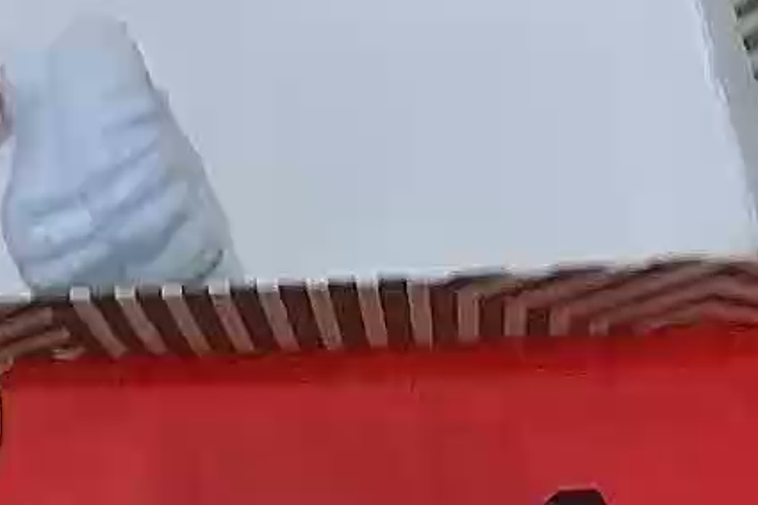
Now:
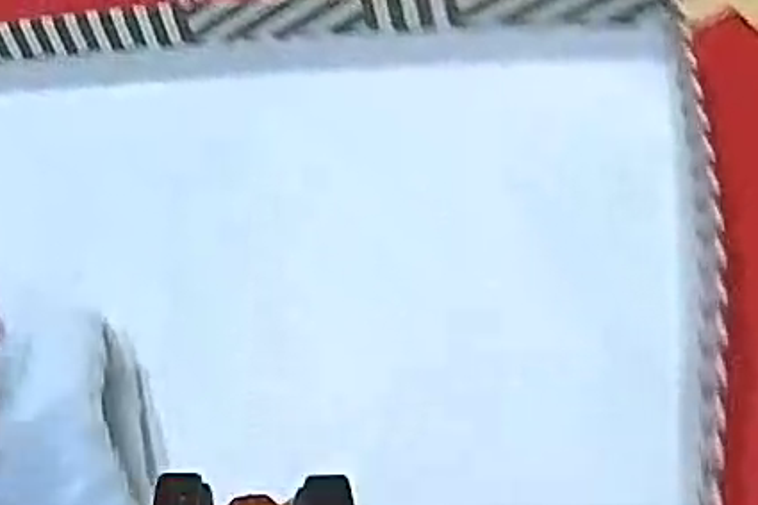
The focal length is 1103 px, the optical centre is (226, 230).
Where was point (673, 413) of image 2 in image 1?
[710, 83]
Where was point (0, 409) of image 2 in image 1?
[27, 128]
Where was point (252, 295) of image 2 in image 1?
[263, 11]
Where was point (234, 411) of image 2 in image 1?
[267, 116]
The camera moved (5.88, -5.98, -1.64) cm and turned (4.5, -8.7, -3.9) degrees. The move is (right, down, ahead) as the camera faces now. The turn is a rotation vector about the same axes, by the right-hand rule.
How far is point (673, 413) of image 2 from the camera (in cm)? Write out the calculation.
Match in image 1: (710, 83)
Lens distortion: too large to triangulate
Depth ≈ 28.5 cm
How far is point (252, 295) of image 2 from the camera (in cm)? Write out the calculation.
Match in image 1: (263, 11)
Lens distortion: small
Corrected for the turn = (263, 11) rotated by (-4.5, 8.7, 3.9) degrees = (443, 106)
Parallax in x = 443 − 252 = 191 px
Pixels from centre = 443 − 226 = 217 px
Depth = (focal length × move right − pixels from centre × move ahead) ÷ parallax = (1103 × 5.88 − 217 × (-1.64)) ÷ 191 = (6485.64 − (-355.88)) ÷ 191 = 6841.52 ÷ 191 = 35.8 cm
